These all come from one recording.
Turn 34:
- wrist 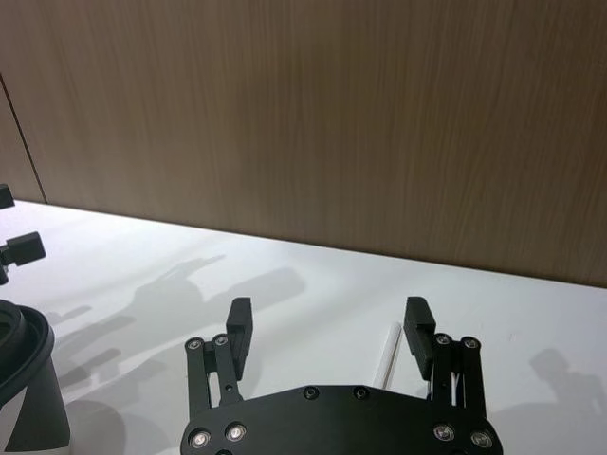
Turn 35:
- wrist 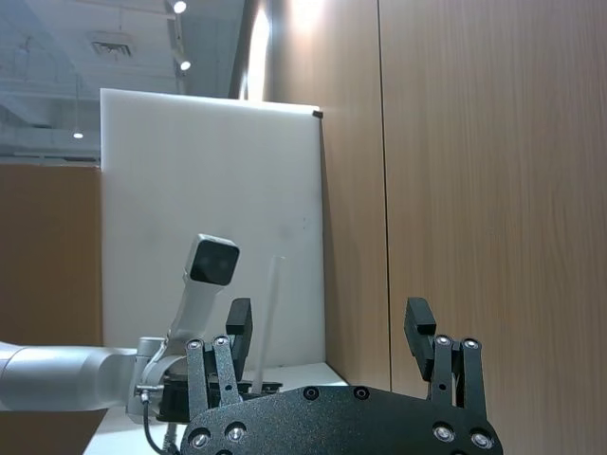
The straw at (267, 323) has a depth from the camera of 916 millimetres.
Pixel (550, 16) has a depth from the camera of 328 millimetres.
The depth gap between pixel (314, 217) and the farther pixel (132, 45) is 1784 millimetres.
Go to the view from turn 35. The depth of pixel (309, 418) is 107 millimetres.
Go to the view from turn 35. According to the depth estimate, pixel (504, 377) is 398 millimetres from the camera.
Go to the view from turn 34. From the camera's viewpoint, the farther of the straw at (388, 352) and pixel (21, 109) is pixel (21, 109).
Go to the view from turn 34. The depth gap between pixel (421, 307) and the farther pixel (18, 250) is 82 millimetres.
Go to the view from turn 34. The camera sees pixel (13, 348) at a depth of 186 millimetres.
